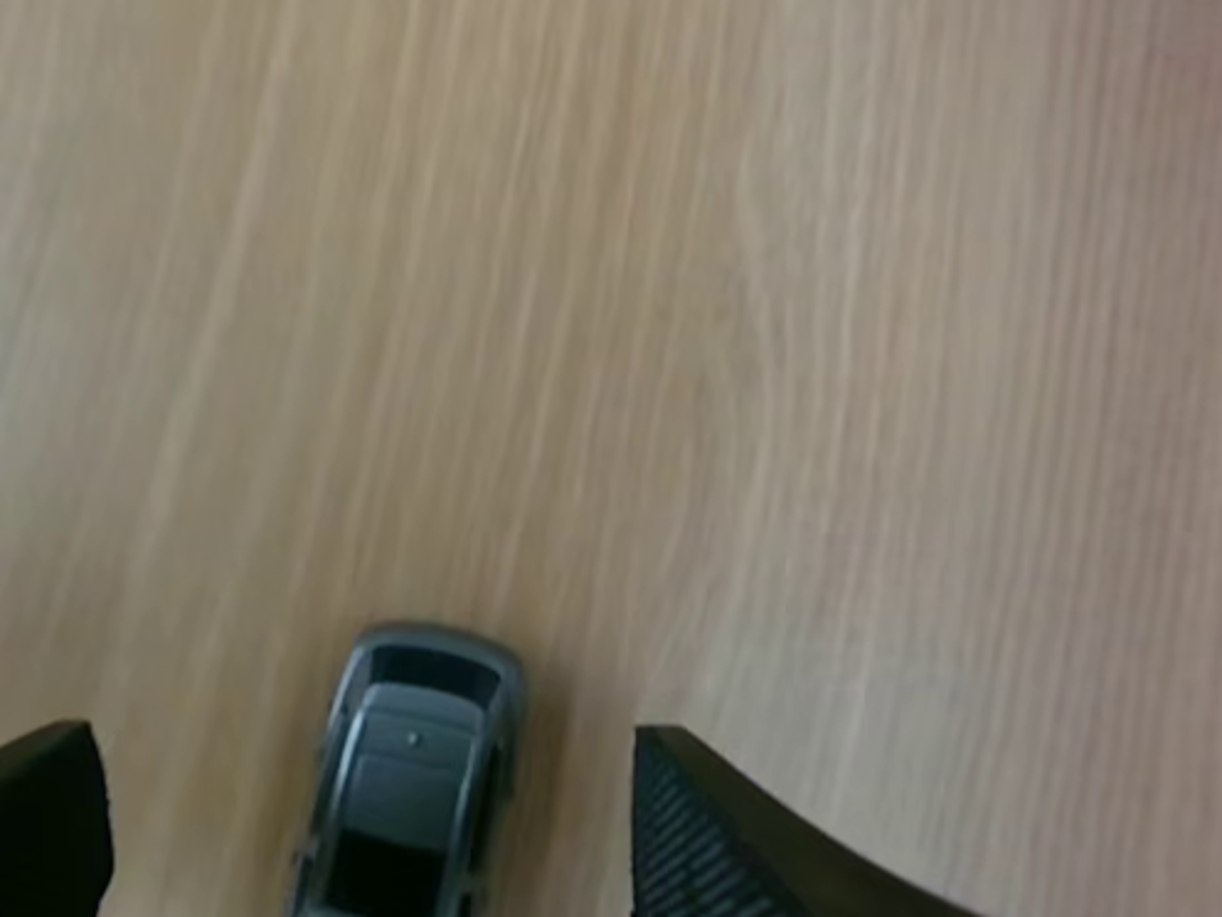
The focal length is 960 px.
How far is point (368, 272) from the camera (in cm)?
15.0
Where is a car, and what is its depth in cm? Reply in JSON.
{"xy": [417, 753], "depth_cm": 12.2}
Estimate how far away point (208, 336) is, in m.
0.148
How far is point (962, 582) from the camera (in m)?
0.149
